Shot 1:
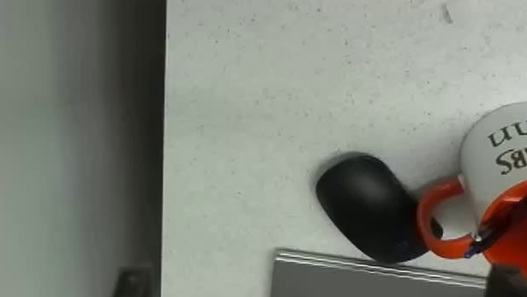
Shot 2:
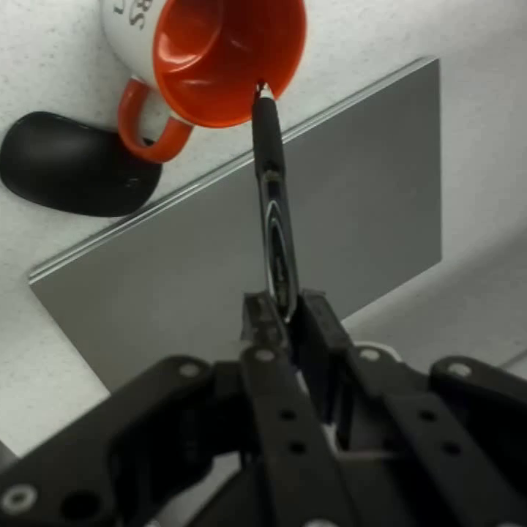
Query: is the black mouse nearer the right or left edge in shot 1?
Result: right
